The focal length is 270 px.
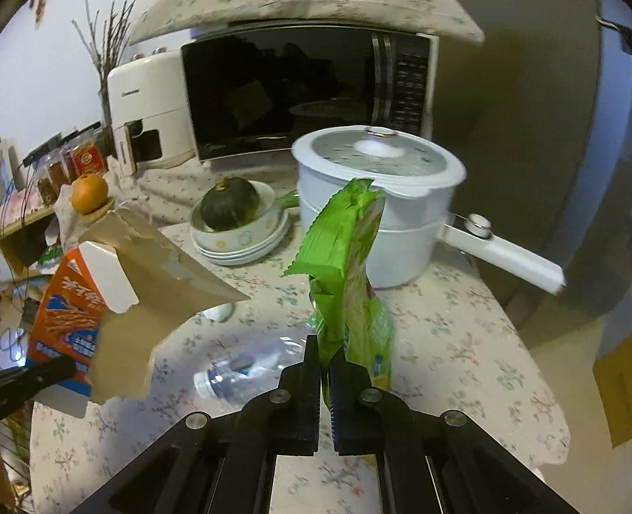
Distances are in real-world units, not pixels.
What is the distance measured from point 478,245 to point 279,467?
0.362 metres

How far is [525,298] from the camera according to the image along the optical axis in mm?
417

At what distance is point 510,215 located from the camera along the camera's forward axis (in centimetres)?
45.0

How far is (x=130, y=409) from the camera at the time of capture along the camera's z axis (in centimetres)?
24.0

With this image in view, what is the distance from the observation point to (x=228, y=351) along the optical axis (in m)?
0.316

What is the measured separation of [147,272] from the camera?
0.445 ft

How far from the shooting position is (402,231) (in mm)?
305

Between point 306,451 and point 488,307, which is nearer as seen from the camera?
point 306,451

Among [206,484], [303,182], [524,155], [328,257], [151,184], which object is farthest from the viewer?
[151,184]

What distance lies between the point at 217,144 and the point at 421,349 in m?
0.482

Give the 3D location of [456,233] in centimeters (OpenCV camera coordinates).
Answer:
(19.1, -3.4, 33.2)

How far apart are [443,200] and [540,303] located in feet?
1.043

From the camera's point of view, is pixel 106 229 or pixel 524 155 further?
pixel 524 155

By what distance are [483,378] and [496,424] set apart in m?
0.066

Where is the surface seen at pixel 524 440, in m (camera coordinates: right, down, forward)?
(0.251, 0.216, 0.192)

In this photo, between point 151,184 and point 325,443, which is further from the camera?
point 151,184

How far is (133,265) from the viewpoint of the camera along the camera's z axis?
0.130 meters

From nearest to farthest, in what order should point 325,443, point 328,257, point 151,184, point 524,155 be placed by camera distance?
point 328,257, point 325,443, point 524,155, point 151,184

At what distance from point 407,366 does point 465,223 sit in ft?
0.693

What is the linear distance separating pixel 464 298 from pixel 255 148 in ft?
1.476

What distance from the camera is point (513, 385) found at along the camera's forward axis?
0.827 ft

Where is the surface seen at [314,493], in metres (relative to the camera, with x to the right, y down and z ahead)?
(-0.003, 0.228, 0.187)

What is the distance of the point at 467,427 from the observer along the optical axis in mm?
58
